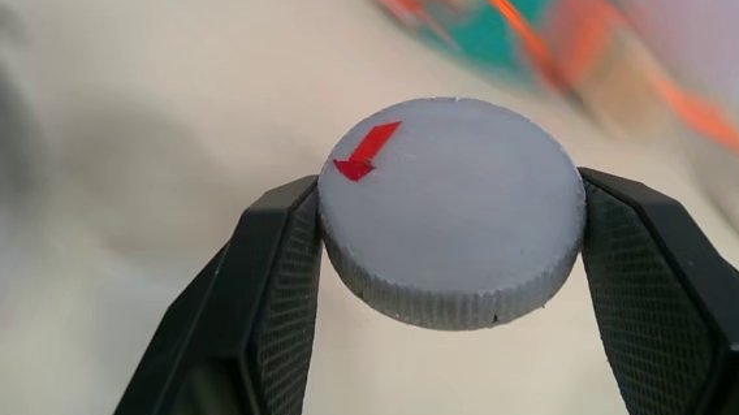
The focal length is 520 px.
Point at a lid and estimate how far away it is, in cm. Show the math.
Position in the image: (452, 208)
Edges: (319, 214), (586, 214)
Apparent size = 586 − 319 = 267 px
Real size ≈ 4.7 cm
Depth = focal length × real size ÷ apparent size = 520 × 4.7 ÷ 267 = 9.2 cm
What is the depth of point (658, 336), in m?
0.068
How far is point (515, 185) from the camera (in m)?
0.094
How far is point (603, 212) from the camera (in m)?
0.088
